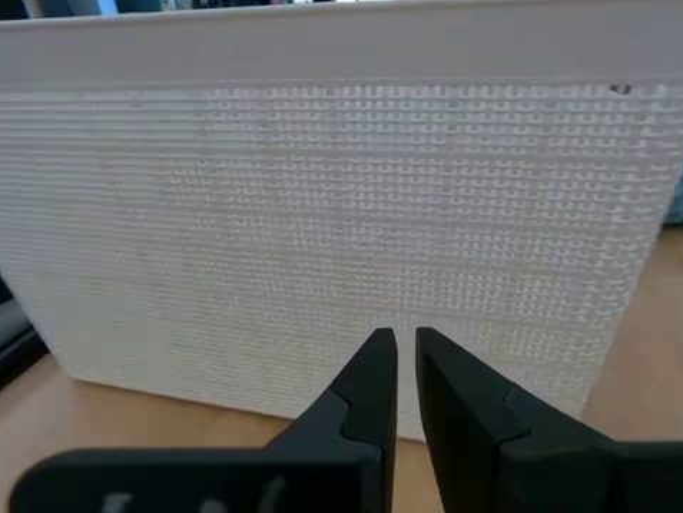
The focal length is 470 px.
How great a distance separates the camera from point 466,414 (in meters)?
0.068

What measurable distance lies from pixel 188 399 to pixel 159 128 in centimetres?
17.5

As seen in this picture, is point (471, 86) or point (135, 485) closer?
point (135, 485)

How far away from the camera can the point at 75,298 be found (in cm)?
25.9

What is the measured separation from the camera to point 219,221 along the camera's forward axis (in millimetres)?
201

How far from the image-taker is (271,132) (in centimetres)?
17.2

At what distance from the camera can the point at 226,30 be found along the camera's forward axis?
6.12 inches

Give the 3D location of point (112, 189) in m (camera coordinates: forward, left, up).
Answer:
(0.208, 0.101, 0.029)

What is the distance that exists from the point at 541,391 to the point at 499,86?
5.48 inches

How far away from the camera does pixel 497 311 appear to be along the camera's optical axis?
0.191 metres

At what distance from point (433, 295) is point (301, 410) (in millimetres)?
118

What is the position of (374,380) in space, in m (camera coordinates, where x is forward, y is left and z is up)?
(0.077, -0.006, -0.021)

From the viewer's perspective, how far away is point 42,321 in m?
0.281

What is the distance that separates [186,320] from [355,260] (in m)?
0.105

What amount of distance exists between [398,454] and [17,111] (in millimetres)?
243

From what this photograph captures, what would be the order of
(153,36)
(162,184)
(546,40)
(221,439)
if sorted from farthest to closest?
(221,439) > (162,184) > (153,36) > (546,40)

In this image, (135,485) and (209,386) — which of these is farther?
(209,386)

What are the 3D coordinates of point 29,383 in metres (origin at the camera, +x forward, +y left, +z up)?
(0.327, 0.217, -0.088)

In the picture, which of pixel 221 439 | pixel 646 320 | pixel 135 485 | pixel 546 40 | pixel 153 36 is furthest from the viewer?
pixel 646 320

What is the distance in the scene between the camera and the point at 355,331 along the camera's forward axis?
217 millimetres

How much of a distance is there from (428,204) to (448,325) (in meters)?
0.060

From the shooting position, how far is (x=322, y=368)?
0.782ft

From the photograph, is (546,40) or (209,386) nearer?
(546,40)
